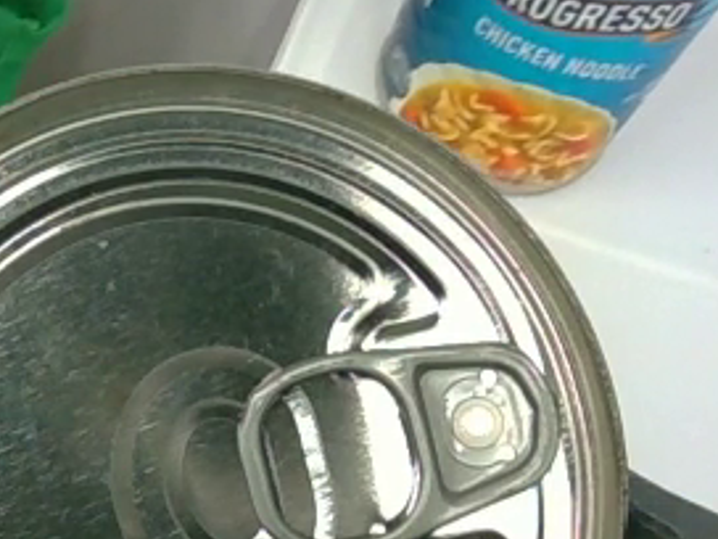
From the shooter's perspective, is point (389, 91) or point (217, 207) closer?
point (217, 207)

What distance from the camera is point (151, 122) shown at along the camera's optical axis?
0.334 feet

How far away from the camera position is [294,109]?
104 mm

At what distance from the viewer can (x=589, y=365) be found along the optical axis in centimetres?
10.5

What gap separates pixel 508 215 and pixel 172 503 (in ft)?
0.144

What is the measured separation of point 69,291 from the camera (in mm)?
101

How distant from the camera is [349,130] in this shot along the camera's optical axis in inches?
4.12

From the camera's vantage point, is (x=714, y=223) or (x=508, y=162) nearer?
(x=508, y=162)

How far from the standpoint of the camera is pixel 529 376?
0.100 meters

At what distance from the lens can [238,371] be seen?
10.1 centimetres

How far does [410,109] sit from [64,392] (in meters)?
0.259

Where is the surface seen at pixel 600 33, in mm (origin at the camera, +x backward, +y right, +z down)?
(-289, 63, -62)

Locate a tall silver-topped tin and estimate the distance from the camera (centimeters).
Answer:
(194, 495), 9.9 centimeters

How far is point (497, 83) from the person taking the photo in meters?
0.314

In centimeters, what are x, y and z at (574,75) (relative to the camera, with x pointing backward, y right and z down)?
(-30.4, 5.9, -5.4)

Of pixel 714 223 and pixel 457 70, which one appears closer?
pixel 457 70

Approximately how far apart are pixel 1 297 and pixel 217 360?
2.3 cm

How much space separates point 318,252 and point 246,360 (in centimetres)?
1.3
